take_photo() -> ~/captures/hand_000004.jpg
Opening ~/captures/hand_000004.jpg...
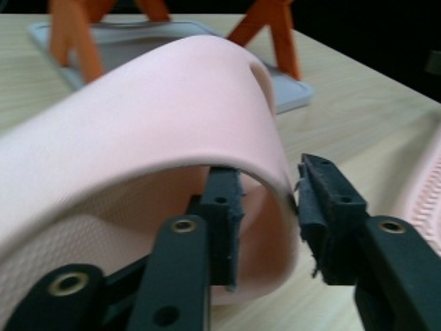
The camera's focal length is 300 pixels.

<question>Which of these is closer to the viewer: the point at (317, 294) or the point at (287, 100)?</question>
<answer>Of the point at (317, 294) and the point at (287, 100), the one in front from the camera's view is the point at (317, 294).</answer>
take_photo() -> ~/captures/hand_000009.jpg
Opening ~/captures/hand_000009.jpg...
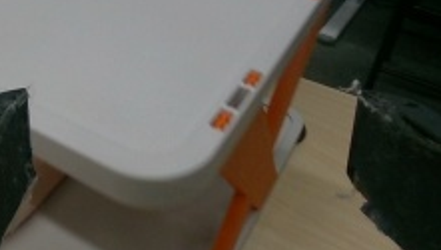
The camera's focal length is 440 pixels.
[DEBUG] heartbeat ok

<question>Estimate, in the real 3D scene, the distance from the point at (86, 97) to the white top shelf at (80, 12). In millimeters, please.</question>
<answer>A straight line from the point at (86, 97) to the white top shelf at (80, 12) would be 63 mm long.</answer>
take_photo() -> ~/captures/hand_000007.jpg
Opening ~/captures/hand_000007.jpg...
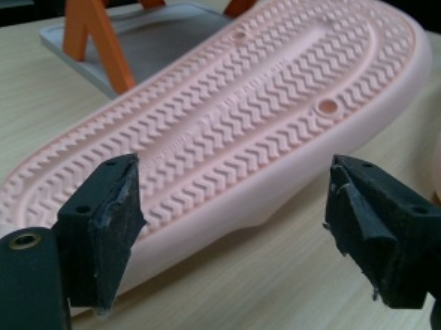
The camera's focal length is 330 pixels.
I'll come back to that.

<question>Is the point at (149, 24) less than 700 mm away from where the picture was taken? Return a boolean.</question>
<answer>true</answer>
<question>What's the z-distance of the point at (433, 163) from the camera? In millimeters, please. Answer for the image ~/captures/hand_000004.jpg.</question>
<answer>The distance between the camera and the point at (433, 163) comes out to 220 mm.</answer>
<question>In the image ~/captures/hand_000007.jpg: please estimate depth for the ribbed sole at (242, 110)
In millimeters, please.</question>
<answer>The camera depth at the ribbed sole at (242, 110) is 165 mm.</answer>
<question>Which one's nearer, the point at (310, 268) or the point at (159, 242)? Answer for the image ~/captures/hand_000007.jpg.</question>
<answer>The nearer to the camera, of the point at (310, 268) and the point at (159, 242), is the point at (159, 242).</answer>
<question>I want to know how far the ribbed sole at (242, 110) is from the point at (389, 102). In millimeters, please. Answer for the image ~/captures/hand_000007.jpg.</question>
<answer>The distance from the ribbed sole at (242, 110) to the point at (389, 102) is 71 mm.</answer>
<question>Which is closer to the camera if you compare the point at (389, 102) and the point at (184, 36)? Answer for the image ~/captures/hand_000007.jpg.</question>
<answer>Depth-wise, of the point at (389, 102) and the point at (184, 36), the nearer is the point at (389, 102).</answer>
